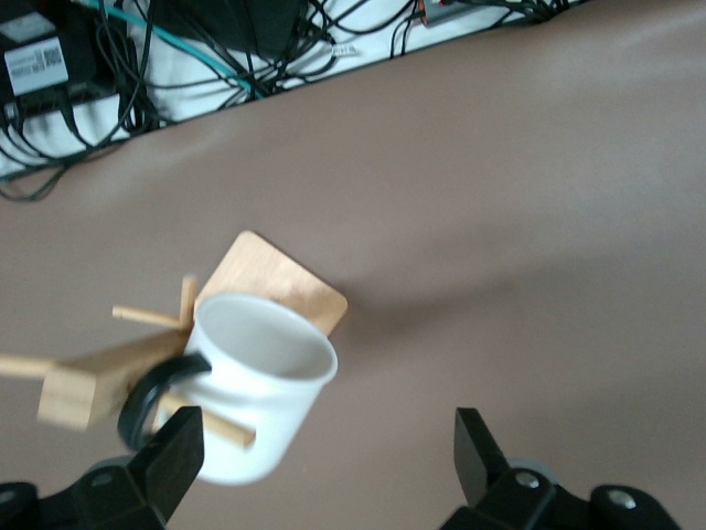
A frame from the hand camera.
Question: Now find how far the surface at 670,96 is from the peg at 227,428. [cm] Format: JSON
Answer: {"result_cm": 60.1}

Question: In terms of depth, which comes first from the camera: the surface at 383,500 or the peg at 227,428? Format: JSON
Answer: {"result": "peg at 227,428"}

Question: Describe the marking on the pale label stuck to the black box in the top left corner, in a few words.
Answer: A small square code, like a QR code

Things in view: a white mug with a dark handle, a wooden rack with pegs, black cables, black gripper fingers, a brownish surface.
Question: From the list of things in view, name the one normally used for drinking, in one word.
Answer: Mug

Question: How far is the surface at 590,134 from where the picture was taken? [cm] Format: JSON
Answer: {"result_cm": 51.1}

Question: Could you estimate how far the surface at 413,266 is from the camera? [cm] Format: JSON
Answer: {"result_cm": 52.4}

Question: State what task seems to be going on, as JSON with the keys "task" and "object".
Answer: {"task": "hanging on or taking off a wooden rack", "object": "white mug"}

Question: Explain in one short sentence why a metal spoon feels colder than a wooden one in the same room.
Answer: Metal conducts heat away from your hand faster than wood does.

